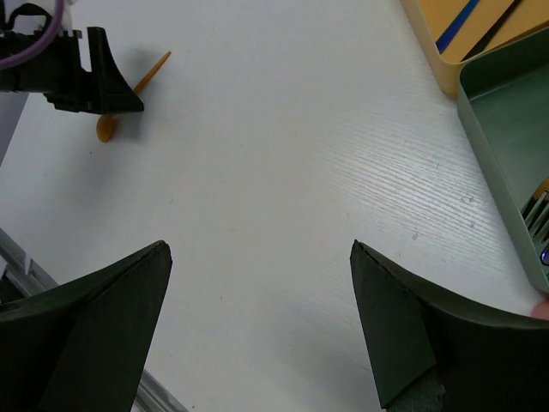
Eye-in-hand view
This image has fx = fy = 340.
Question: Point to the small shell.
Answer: There isn't a small shell in this view.

Question: Is a yellow tray in the frame?
Answer: Yes.

